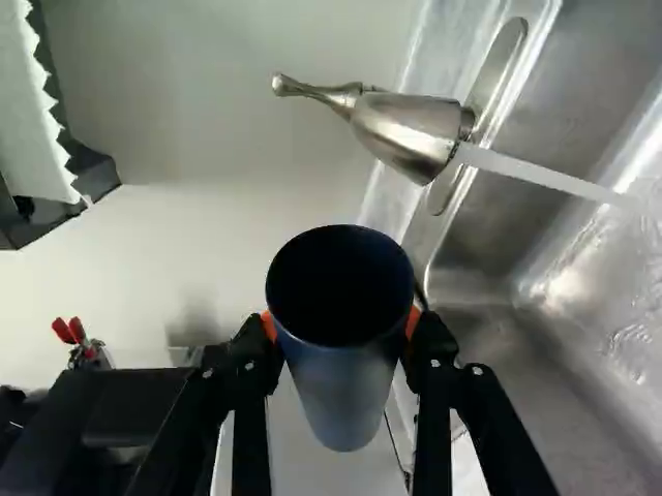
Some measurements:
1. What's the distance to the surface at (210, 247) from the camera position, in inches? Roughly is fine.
Approx. 20 in
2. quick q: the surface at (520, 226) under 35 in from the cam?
Yes
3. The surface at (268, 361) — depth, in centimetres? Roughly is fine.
Approx. 13 cm
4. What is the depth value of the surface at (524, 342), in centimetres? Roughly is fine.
Approx. 39 cm
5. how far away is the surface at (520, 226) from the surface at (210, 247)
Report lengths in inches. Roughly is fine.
Approx. 23 in
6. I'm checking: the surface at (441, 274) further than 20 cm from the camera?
Yes
